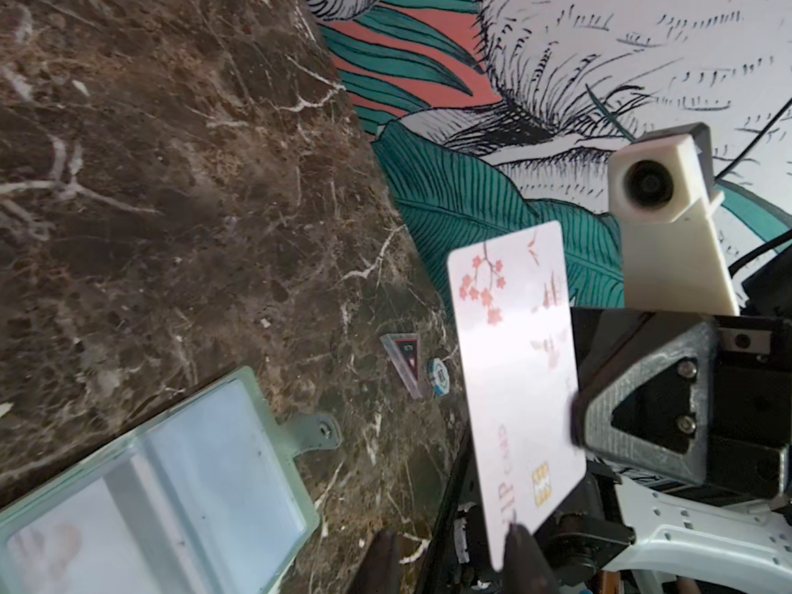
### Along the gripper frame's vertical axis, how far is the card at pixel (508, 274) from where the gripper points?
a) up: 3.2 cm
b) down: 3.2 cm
a) up: 3.2 cm

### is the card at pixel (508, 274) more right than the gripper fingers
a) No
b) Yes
b) Yes

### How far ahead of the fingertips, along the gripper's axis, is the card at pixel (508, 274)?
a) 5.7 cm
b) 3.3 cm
a) 5.7 cm

